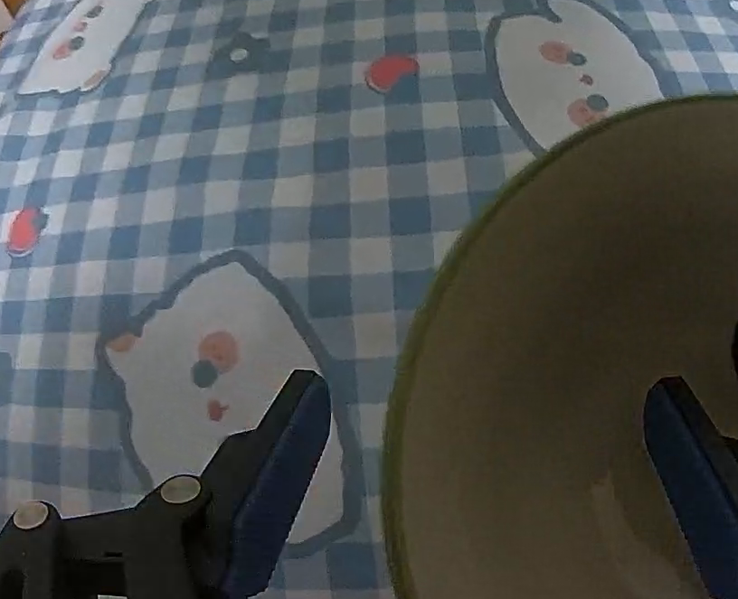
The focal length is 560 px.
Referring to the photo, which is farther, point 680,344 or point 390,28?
point 390,28

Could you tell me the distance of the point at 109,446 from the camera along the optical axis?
18.0 cm

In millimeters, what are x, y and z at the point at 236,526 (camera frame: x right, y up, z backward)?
(-20, -33, -75)

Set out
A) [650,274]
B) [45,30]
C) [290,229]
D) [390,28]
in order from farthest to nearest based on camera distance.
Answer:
[45,30], [390,28], [290,229], [650,274]

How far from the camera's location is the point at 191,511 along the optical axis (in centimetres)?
7.7

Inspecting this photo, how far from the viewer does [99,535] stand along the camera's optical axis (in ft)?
0.248

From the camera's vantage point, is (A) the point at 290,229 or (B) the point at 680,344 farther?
(A) the point at 290,229

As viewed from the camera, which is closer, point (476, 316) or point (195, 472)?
point (476, 316)

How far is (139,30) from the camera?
260 millimetres

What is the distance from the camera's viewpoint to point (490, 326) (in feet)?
0.277

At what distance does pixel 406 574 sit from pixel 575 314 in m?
0.057

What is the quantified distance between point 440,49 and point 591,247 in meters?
0.167

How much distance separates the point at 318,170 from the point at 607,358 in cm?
13.8

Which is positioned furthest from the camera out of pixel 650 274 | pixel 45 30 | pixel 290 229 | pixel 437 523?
pixel 45 30

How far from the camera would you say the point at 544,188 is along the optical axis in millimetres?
82

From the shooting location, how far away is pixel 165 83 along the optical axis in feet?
0.788

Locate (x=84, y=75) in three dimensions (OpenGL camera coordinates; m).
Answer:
(-0.158, 0.111, -0.253)

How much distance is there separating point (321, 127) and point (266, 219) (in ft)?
0.147

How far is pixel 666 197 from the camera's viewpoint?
90 millimetres

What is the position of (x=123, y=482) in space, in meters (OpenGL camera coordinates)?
(-0.088, -0.065, -0.175)

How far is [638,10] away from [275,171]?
0.628ft

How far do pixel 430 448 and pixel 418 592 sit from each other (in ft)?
0.068

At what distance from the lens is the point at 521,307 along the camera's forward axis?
0.088 meters
